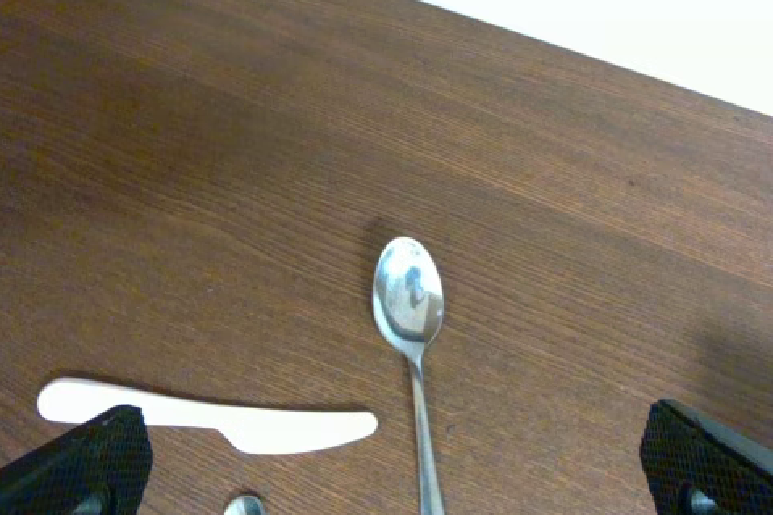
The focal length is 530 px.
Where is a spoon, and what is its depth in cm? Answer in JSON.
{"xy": [407, 283], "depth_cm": 29.6}
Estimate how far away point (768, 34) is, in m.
0.35
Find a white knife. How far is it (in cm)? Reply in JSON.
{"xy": [267, 431], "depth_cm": 27.6}
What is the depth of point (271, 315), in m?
0.31
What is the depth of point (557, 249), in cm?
33.4
